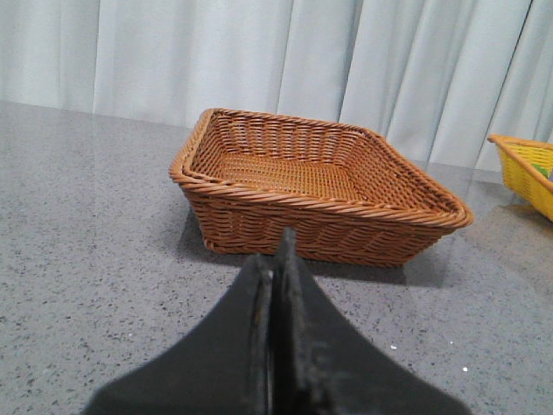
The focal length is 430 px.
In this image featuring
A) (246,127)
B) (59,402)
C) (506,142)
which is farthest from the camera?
(506,142)

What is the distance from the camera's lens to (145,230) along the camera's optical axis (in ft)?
1.218

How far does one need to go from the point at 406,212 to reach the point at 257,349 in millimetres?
260

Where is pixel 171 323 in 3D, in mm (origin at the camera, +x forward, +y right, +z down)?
(264, -63, 70)

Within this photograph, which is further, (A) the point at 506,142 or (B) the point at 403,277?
(A) the point at 506,142

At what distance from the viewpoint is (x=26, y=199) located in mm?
392

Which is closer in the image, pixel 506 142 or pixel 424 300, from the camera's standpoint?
pixel 424 300

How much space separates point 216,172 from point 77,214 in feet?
0.517

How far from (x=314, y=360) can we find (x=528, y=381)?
0.853ft

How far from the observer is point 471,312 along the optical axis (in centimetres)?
33.2

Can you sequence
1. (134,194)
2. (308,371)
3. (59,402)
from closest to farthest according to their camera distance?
(308,371) < (59,402) < (134,194)

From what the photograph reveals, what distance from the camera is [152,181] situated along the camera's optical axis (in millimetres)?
485

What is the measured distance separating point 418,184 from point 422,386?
0.380 meters

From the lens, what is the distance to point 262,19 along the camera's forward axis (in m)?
0.704

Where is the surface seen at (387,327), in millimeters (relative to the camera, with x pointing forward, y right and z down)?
(294, 75, 81)

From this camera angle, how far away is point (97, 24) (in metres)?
0.692

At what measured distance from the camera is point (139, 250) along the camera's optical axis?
337 millimetres

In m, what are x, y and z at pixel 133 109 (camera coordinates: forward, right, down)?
(0.750, -0.251, -0.173)

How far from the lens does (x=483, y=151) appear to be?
82.4cm

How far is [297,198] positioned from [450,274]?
173 mm

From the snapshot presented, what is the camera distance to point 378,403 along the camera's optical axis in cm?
5.8

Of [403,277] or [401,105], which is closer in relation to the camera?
[403,277]

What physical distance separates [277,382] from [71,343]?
18.8 cm
